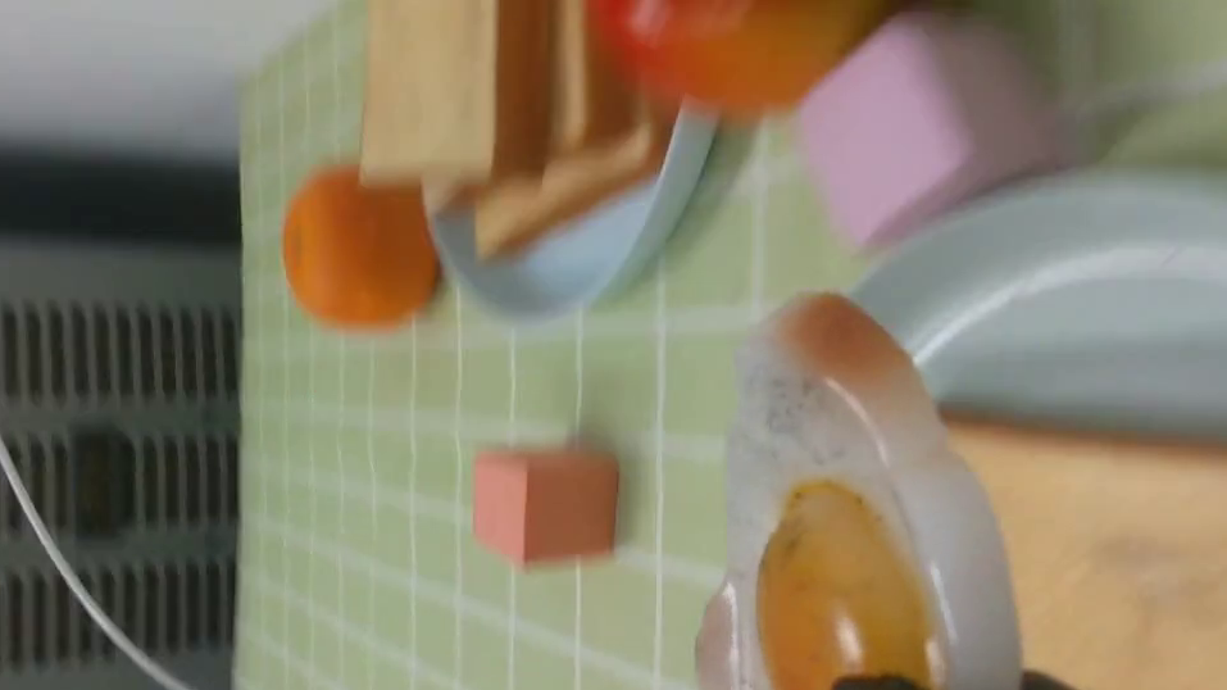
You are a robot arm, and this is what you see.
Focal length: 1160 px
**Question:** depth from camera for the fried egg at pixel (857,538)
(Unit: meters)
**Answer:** 0.114 meters.

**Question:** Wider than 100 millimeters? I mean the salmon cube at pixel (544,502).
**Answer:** Nope.

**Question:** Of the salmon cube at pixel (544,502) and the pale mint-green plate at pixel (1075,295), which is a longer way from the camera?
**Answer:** The salmon cube.

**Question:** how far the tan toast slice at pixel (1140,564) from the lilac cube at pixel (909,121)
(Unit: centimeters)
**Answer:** 9.5 centimeters.

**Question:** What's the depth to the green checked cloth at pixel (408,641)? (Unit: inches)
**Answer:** 21.4 inches.

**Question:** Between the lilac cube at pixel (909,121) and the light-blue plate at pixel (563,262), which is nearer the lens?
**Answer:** The lilac cube.

